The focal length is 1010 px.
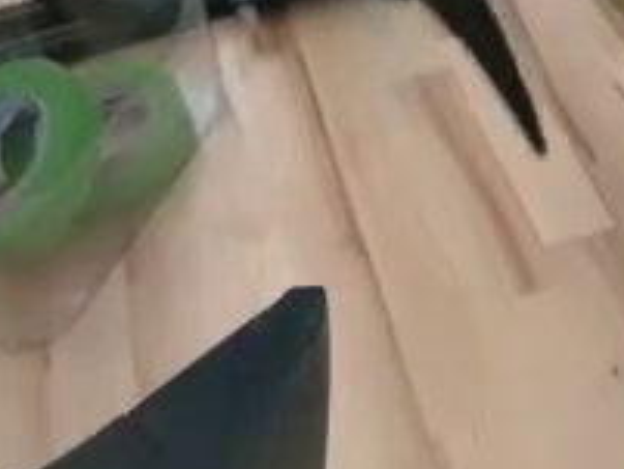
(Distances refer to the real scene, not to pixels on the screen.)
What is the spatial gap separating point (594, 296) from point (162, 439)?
0.475 metres

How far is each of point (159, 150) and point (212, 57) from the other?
0.080 meters

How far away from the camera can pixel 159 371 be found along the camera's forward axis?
55.4 centimetres

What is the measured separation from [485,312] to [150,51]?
1.093 ft

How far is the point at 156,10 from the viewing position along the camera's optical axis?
72.6 cm

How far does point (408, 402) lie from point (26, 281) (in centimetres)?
23.6

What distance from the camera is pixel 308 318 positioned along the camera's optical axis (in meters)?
0.096

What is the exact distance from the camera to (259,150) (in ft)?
2.154

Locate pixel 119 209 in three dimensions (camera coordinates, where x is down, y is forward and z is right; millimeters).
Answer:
(-16, 626, -115)

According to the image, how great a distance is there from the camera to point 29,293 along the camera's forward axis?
1.952 feet

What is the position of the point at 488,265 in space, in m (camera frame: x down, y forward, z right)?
(0.017, 0.550, 0.098)

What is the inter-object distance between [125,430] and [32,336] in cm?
52.9

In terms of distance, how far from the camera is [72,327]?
1.932 feet

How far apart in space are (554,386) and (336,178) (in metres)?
0.199

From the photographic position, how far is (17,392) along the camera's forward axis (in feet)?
1.860

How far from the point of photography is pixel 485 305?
1.749 ft

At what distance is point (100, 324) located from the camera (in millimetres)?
586

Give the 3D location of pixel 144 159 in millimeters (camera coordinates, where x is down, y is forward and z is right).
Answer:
(-47, 633, -101)
